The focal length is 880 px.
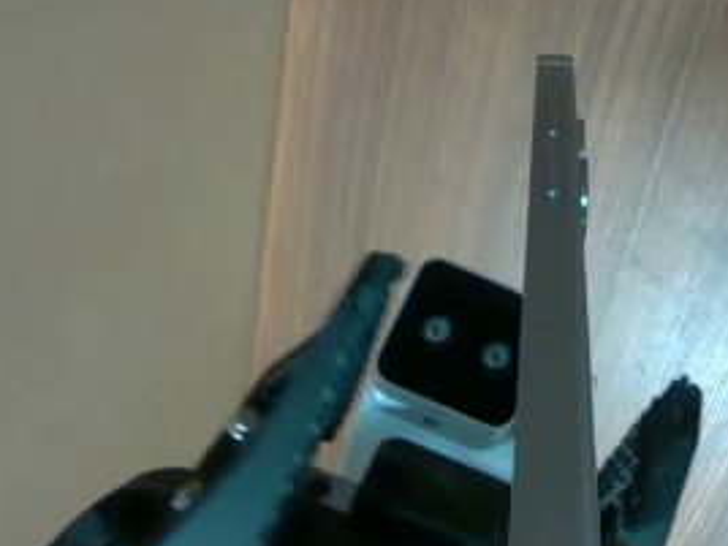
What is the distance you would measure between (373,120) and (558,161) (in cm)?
45.2

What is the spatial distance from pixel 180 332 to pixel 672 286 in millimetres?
405

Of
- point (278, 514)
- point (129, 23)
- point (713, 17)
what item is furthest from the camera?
point (129, 23)

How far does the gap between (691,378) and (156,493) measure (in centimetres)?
28.3

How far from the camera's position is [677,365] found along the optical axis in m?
0.453

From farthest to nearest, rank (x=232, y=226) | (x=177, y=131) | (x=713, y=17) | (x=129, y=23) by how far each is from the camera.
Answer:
(x=232, y=226) > (x=177, y=131) > (x=129, y=23) > (x=713, y=17)

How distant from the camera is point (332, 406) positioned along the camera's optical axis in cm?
16.4

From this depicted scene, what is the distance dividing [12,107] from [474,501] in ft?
1.309

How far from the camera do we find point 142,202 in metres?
0.616

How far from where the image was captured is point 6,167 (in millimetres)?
538

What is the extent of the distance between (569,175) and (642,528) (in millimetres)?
68

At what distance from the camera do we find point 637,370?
1.562 feet

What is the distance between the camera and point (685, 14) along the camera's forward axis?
1.260ft

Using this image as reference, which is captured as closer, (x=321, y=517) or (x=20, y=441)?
(x=321, y=517)

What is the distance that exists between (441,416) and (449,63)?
1.040 feet

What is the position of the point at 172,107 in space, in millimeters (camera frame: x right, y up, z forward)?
(-117, 105, 590)

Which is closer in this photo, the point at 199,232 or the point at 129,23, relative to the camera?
the point at 129,23

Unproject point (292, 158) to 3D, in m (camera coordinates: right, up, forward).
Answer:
(-0.048, 0.083, 0.660)

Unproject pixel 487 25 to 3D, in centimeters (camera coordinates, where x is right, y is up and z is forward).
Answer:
(6.9, 13.6, 47.8)

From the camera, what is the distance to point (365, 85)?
57.3 centimetres

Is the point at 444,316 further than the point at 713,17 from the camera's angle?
No

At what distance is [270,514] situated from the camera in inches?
6.62

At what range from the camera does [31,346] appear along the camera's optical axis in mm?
624
